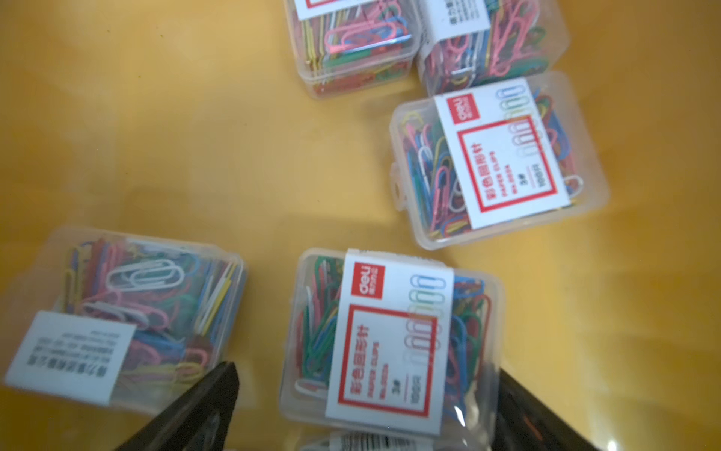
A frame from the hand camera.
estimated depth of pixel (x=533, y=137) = 0.091 m
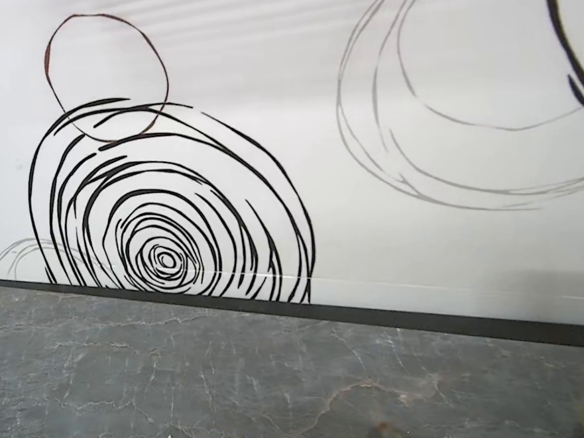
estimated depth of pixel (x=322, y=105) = 0.367 m
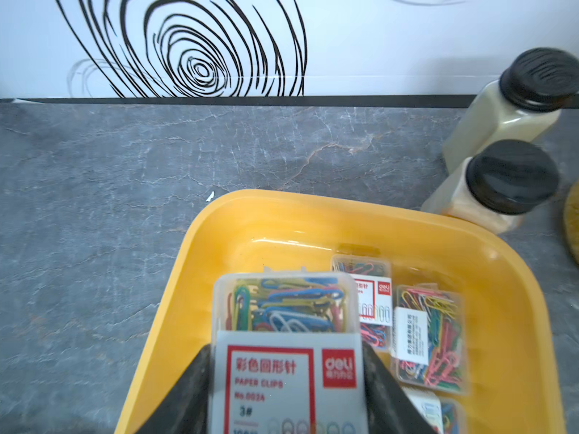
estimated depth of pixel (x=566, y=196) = 0.240 m
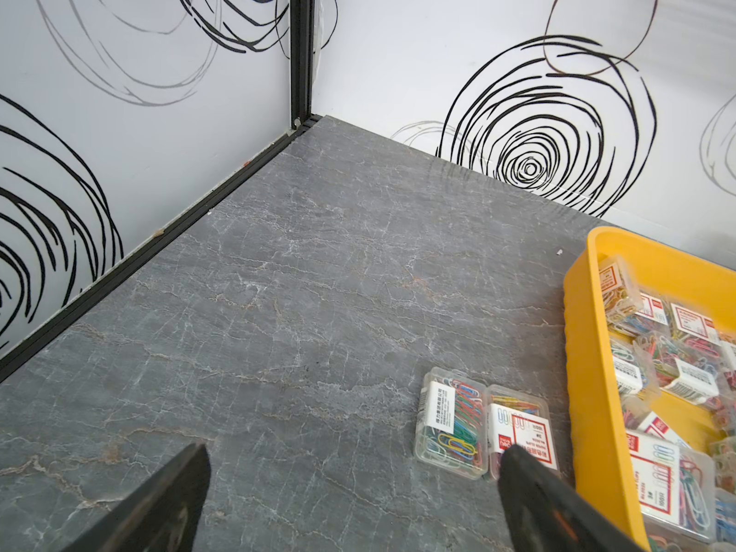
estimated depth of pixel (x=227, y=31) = 0.395 m
